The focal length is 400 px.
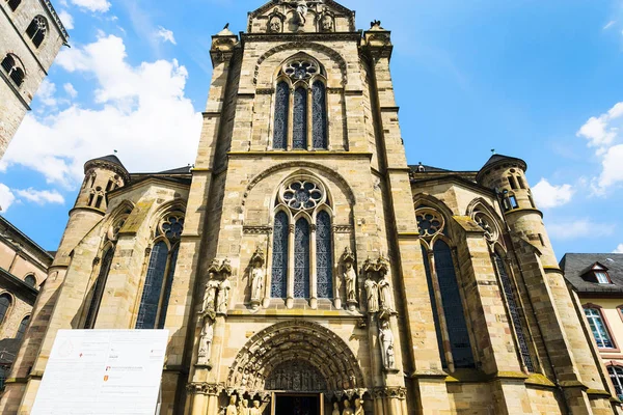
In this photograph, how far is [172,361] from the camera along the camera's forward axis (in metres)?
11.3

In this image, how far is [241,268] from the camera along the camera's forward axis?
12383 millimetres

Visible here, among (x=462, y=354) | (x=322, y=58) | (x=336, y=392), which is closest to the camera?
(x=336, y=392)

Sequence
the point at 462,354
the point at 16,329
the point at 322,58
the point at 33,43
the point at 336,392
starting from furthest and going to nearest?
the point at 33,43, the point at 16,329, the point at 322,58, the point at 462,354, the point at 336,392

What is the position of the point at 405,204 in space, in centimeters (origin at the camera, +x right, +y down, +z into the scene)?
(336, -9, 1430)

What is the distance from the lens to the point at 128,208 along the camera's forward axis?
16.4m

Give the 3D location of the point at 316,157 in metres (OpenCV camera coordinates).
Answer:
(0.17, -1.87, 14.84)

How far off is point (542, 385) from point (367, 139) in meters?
10.1

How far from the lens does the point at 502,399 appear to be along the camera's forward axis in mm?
10695

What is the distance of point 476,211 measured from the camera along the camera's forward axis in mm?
16109

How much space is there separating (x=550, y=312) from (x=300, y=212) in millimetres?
9231

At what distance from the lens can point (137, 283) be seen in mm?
13609

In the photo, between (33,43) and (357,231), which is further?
(33,43)

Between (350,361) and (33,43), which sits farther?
(33,43)

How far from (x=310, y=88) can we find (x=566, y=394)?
14379 millimetres

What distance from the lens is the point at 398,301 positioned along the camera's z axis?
12562 mm

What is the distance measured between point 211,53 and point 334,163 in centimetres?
934

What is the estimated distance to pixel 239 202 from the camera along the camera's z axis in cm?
1362

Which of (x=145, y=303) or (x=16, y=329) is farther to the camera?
(x=16, y=329)

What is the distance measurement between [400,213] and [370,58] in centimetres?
910

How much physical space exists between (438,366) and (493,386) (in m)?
1.66

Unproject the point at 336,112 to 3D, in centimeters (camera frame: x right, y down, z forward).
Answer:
(104, -388, 1634)

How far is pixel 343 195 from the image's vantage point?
45.8 ft
